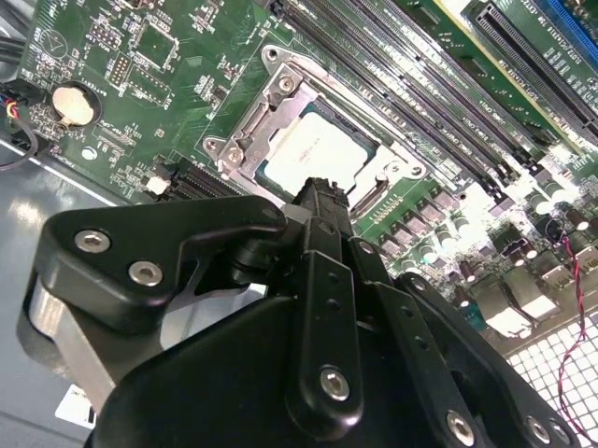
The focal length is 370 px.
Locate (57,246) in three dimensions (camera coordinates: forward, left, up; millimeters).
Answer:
(65, 43, -4)

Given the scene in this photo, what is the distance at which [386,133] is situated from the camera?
184mm

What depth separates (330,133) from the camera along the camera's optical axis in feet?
0.592

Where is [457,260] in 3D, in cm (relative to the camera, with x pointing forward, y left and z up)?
(22.9, -9.9, -2.4)

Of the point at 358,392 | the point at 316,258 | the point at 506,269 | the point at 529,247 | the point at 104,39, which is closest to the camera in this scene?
the point at 358,392

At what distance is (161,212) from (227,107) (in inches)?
4.39

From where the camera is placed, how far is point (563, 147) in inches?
6.26

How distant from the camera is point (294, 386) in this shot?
0.201 feet

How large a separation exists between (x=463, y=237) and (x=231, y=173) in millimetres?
140

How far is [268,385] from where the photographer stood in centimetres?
6.4

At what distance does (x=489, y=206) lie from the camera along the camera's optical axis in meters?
0.206

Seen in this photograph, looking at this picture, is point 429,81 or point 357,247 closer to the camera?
point 357,247

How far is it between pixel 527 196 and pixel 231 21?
0.176m

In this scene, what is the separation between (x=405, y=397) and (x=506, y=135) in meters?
0.156

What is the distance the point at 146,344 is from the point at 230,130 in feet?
0.463

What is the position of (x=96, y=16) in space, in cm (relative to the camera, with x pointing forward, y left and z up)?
(16.4, 9.0, 9.2)

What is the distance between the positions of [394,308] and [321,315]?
24 millimetres

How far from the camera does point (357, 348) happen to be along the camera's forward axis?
0.239ft

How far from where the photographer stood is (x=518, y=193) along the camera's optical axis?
182mm

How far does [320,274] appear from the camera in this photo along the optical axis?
89mm

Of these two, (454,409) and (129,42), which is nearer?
(454,409)

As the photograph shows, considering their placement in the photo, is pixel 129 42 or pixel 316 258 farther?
pixel 129 42

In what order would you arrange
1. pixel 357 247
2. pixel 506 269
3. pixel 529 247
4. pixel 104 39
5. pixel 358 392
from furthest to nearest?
pixel 506 269, pixel 529 247, pixel 104 39, pixel 357 247, pixel 358 392
